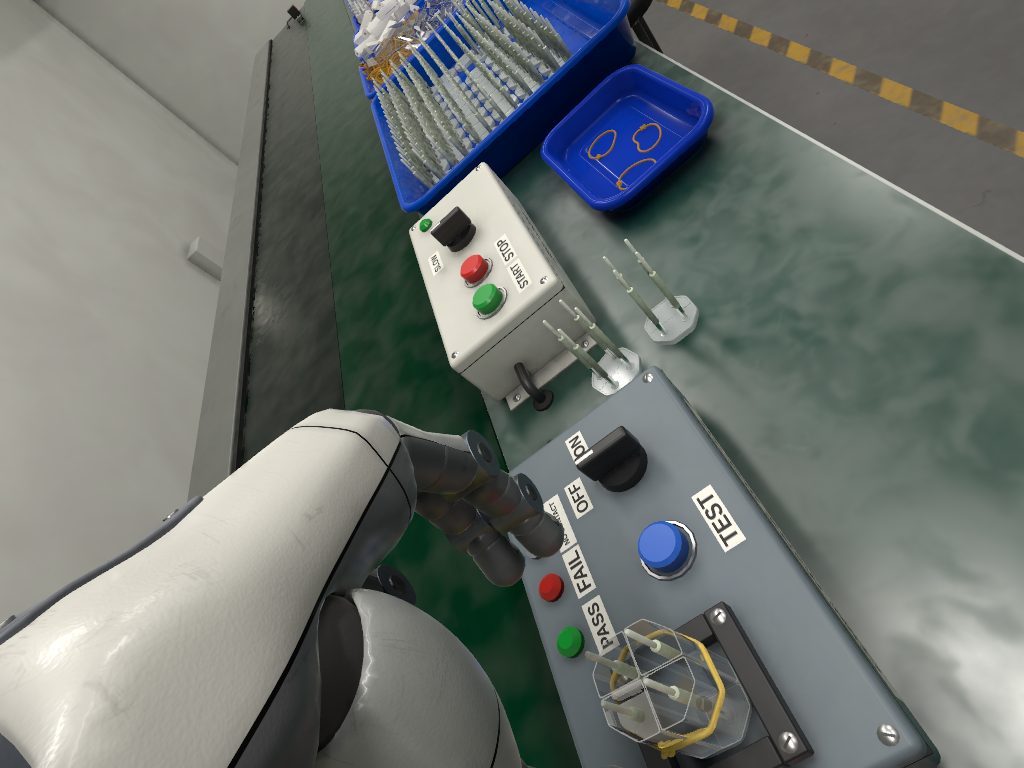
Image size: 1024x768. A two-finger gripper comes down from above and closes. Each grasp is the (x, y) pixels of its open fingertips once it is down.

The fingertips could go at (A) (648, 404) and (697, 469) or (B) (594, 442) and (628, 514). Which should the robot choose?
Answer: B

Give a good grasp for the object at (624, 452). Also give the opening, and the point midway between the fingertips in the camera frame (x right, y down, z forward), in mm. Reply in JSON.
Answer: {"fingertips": [[603, 509], [643, 419]], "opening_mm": 52, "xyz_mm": [58, 42, 326]}

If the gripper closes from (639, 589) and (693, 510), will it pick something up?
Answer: Yes

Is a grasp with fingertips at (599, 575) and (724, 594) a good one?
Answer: No

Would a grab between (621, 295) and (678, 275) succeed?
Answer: Yes

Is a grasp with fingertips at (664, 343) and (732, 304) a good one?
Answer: No

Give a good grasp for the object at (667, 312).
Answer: [[617, 306], [670, 264]]

